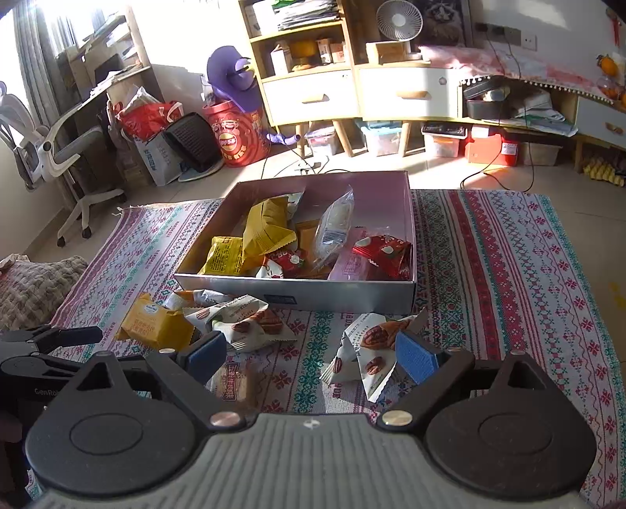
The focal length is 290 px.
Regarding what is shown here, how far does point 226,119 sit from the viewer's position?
118.6 cm

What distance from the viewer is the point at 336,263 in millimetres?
285

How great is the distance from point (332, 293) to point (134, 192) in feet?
5.832

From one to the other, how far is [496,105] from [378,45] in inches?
19.02

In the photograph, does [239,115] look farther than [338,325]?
Yes

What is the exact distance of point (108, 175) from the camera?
1507 millimetres

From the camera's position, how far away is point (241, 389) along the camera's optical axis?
0.708 ft

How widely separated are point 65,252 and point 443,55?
6.956 feet

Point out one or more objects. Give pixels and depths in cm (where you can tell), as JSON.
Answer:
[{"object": "pecan pack", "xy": [368, 349], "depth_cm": 19.4}, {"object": "clear bag", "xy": [335, 225]}, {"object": "small biscuit sachet", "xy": [235, 382], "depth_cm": 22.0}]

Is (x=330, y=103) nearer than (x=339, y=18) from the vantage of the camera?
No

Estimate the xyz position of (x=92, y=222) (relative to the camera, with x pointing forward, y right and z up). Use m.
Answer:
(1.417, -1.350, 0.272)

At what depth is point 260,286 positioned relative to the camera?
270 mm

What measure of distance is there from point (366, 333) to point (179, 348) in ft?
0.598

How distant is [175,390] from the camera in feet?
0.211

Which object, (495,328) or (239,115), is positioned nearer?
(495,328)

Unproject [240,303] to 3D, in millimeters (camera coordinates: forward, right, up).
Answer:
(251, -62, -33)

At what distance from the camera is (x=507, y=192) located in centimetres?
34.9

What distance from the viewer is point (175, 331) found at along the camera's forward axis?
0.862ft
